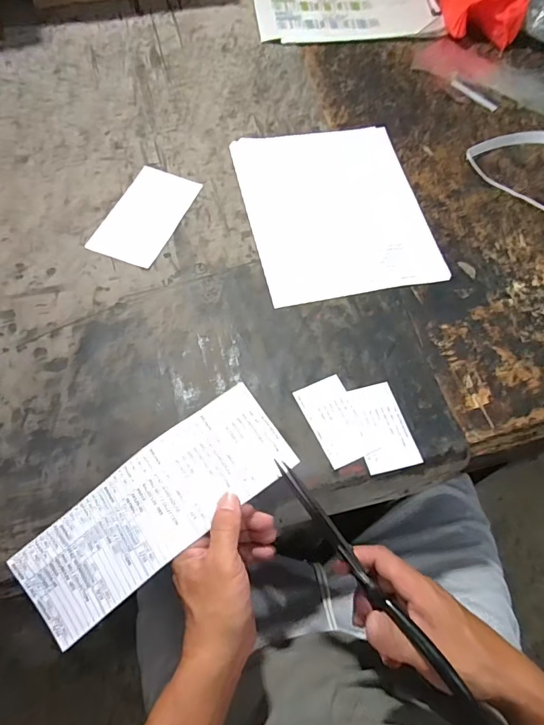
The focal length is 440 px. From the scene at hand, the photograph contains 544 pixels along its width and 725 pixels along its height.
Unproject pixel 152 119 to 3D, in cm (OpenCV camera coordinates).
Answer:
(-17.7, -35.9, 64.0)

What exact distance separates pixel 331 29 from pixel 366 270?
499 mm

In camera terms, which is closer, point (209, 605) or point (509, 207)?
point (209, 605)

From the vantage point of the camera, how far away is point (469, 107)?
693mm

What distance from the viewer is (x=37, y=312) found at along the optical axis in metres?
0.488

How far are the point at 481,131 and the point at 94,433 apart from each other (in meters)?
0.679

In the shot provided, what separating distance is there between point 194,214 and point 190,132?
0.159 meters

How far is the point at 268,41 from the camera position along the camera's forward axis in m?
0.728

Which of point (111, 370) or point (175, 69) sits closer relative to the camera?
point (111, 370)

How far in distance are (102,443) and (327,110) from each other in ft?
1.900

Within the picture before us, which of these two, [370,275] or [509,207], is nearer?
[370,275]

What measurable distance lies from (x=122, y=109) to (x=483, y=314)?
580 mm

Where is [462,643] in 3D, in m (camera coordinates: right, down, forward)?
(0.136, 0.202, 0.330)

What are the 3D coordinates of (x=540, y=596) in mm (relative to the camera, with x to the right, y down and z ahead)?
(671, 587, 1162)

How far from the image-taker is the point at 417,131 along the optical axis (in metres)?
0.657

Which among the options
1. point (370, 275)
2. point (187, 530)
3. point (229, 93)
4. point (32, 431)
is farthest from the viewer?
point (229, 93)

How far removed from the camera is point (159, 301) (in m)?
0.507

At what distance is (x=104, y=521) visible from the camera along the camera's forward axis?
0.376 meters

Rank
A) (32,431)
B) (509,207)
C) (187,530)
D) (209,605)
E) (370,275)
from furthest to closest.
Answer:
(509,207), (370,275), (32,431), (187,530), (209,605)

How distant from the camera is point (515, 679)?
12.68 inches

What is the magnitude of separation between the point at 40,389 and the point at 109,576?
0.663 feet

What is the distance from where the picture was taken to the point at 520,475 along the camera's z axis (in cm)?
128.0

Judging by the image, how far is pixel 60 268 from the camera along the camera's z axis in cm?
51.8
